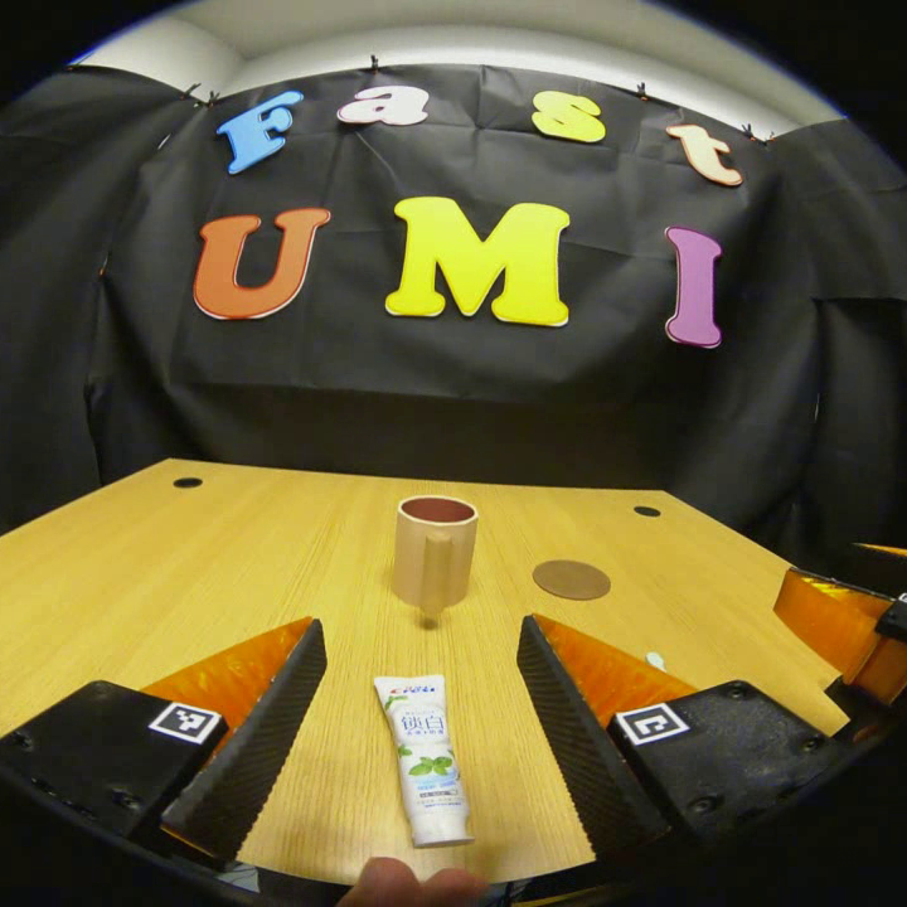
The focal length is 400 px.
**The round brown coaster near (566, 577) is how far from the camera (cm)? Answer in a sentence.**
The range from the camera to the round brown coaster near (566, 577) is 39.6 centimetres.

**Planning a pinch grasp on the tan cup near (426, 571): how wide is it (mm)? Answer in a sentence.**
The tan cup near (426, 571) has a width of 66 millimetres.

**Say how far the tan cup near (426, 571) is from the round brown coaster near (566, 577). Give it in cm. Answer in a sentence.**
The straight-line distance between the tan cup near (426, 571) and the round brown coaster near (566, 577) is 17.7 centimetres.

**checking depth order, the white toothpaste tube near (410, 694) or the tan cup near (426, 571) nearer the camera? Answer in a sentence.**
Between the white toothpaste tube near (410, 694) and the tan cup near (426, 571), the one more in the foreground is the white toothpaste tube.

